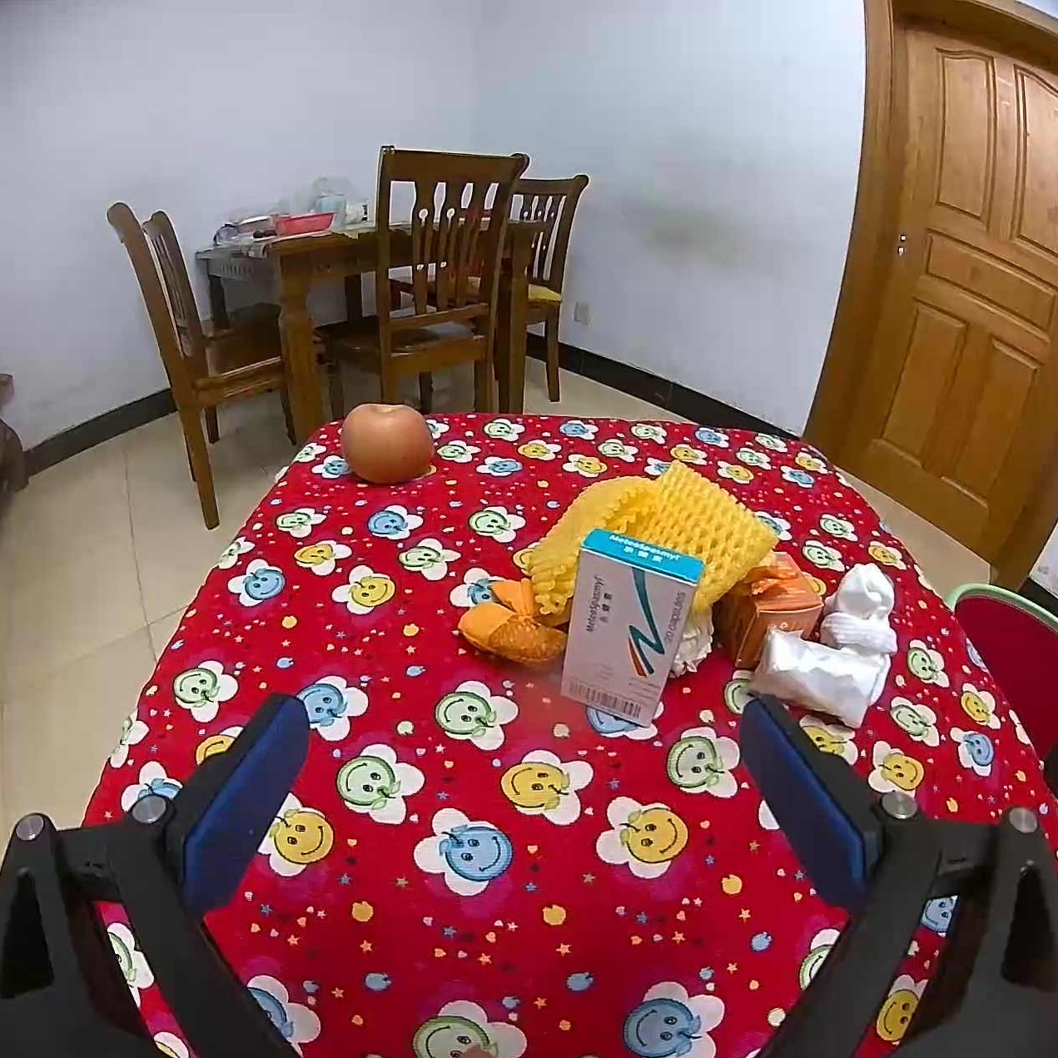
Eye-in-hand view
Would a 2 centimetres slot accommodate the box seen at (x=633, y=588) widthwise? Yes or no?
no
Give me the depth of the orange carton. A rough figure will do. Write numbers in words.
twenty-five centimetres
